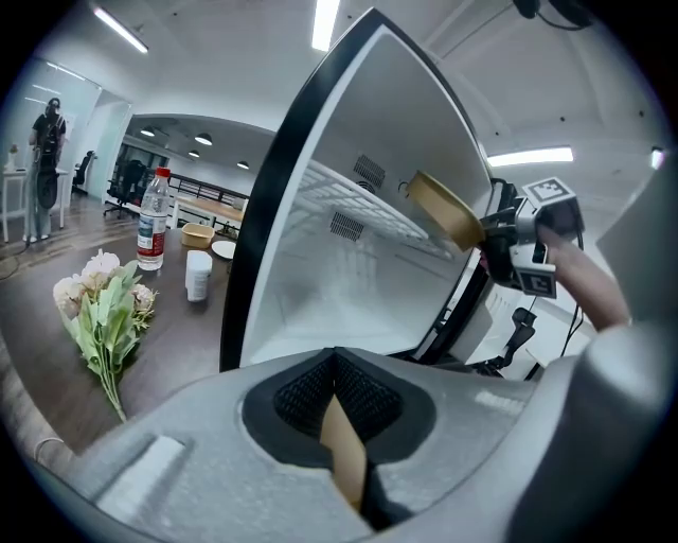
<question>Where in the image do you see any container, and how far from the camera (in cm)?</question>
<answer>(446, 209), 21.8 cm</answer>
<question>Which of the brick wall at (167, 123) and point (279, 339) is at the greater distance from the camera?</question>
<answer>No brick wall in this image</answer>
<question>Point (420, 354) is less than 60 cm from camera, true? Answer yes or no.</question>
<answer>Yes</answer>
<question>Where in the image can you see the fridge?</question>
<answer>(349, 245)</answer>
